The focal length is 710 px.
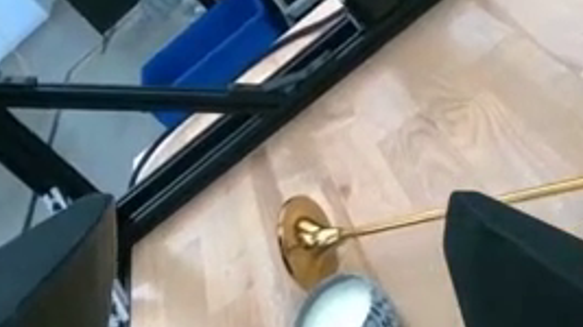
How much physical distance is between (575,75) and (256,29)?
5.925 feet

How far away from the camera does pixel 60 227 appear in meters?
0.088

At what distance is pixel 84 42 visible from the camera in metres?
4.758

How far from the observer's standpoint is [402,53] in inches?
25.92

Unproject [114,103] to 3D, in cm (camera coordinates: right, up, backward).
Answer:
(-17.2, 5.8, -66.6)

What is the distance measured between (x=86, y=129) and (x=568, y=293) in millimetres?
3675

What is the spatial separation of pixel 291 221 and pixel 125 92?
0.262 m

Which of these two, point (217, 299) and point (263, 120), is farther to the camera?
point (263, 120)

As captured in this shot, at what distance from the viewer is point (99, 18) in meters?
4.557

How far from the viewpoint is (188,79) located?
2.267m

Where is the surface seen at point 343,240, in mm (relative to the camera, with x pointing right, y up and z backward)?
(35, -54, -514)

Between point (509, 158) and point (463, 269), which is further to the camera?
point (509, 158)

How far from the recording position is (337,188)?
0.583m

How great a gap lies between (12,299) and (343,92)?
0.622 meters

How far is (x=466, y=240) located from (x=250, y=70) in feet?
2.474

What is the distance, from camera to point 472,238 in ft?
0.328

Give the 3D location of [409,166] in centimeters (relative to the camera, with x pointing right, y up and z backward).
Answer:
(8.6, -0.1, -54.5)

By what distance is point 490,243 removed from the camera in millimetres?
95

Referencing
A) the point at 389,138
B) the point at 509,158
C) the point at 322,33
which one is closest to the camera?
the point at 509,158

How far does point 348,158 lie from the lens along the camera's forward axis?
1.975ft

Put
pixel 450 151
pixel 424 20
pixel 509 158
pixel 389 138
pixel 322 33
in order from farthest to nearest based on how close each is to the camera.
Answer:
1. pixel 322 33
2. pixel 424 20
3. pixel 389 138
4. pixel 450 151
5. pixel 509 158

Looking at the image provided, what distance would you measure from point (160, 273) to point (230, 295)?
4.77 inches

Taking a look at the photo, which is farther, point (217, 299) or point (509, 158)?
point (217, 299)
